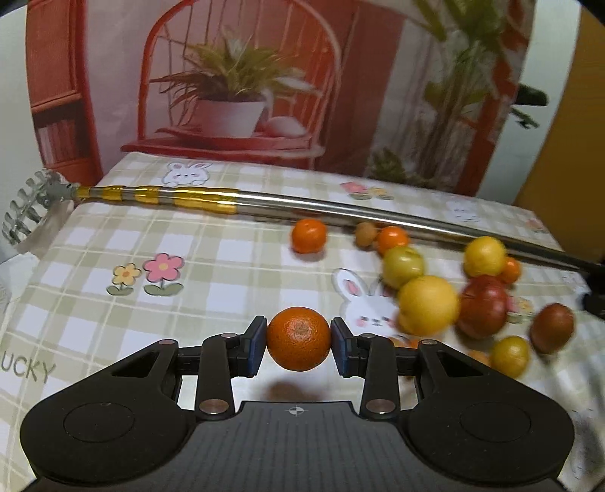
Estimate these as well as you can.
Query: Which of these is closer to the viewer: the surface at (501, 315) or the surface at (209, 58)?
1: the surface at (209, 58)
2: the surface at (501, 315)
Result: 2
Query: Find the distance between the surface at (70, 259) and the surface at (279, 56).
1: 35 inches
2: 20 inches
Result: 2
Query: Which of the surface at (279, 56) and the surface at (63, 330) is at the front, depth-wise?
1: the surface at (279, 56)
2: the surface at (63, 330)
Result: 2
